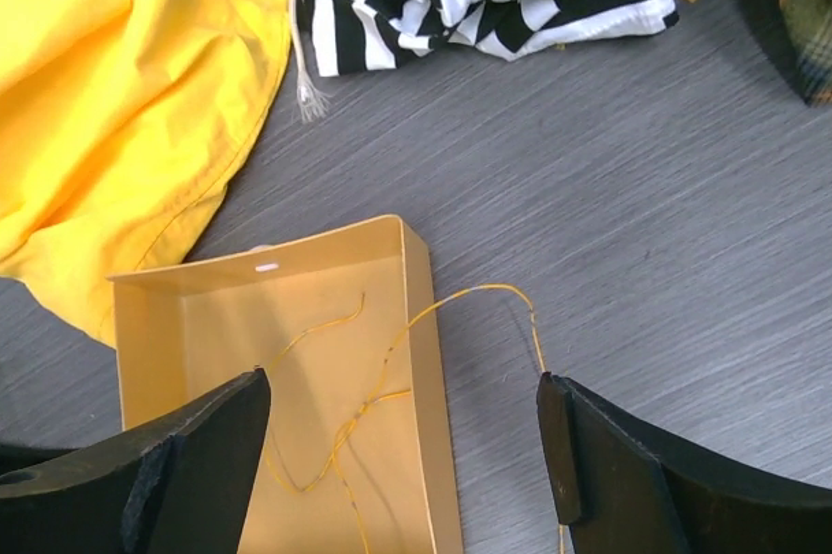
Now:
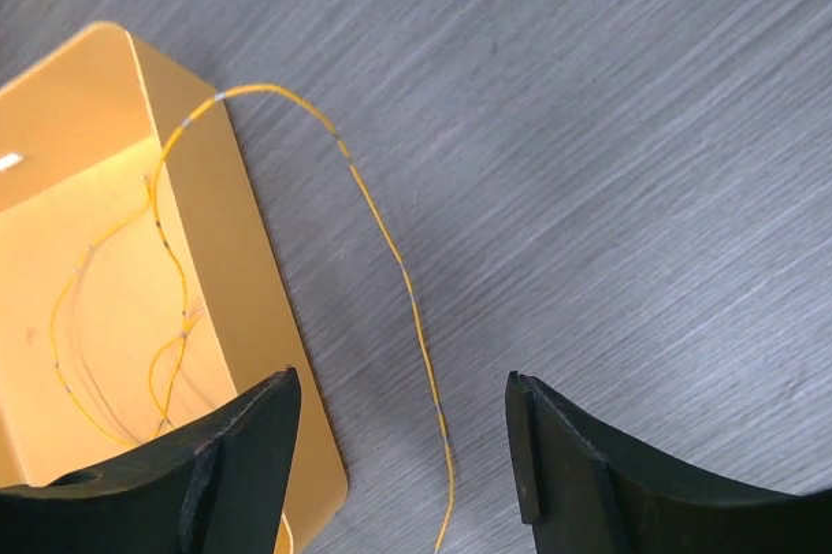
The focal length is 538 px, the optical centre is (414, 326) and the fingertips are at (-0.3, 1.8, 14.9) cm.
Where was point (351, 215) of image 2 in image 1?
[516, 351]
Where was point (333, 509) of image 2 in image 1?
out of view
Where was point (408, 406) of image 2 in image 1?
[536, 504]
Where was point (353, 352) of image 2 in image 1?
[500, 453]
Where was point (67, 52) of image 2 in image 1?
[361, 225]
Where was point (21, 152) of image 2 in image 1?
[280, 263]
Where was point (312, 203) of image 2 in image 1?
[486, 335]
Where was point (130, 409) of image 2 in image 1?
[297, 462]
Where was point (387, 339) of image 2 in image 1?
[529, 449]
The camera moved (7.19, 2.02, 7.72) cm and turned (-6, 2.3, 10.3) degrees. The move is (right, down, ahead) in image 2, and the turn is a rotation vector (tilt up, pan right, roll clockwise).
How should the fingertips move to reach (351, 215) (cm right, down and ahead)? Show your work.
Same point in image 1: (516, 351)
Lens distortion: small
With the camera's turn undone = (516, 351) rotated by (6, -2.3, -10.3) degrees = (492, 278)
Shift in x = 492 - 351 = 141 px
Pixels from centre = 492 - 414 = 78 px
Depth = (focal length × move right - pixels from centre × move ahead) / shift = (538 × 7.19 - 78 × 7.72) / 141 = (3868.22 - 602.16) / 141 = 3266.06 / 141 = 23.2 cm
Right of the camera = (x - centre x) × depth / focal length = (351 - 414) × 23.2 / 538 = -2.7 cm
Down from the camera = (y - centre y) × depth / focal length = (215 - 326) × 23.2 / 538 = -4.8 cm
Offset = (right, down, depth) - fingertips = (-2.7, -4.8, 23.2) - (-0.3, 1.8, 14.9) = (-2.4, -6.6, 8.3) cm
Would the fingertips close on that exact spot? no
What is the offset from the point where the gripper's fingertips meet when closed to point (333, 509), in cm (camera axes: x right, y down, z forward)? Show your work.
Same point in image 1: out of view, so can't triangulate
Depth by eye ≈ 22.2 cm
Right of the camera = (x - centre x) × depth / focal length = (333 - 414) × 22.2 / 538 = -3.3 cm
Down from the camera = (y - centre y) × depth / focal length = (509 - 326) × 22.2 / 538 = 7.6 cm
Offset = (right, down, depth) - fingertips = (-3.3, 7.6, 22.2) - (-0.3, 1.8, 14.9) = (-3.0, 5.8, 7.3) cm
Would the fingertips close on that exact spot? no
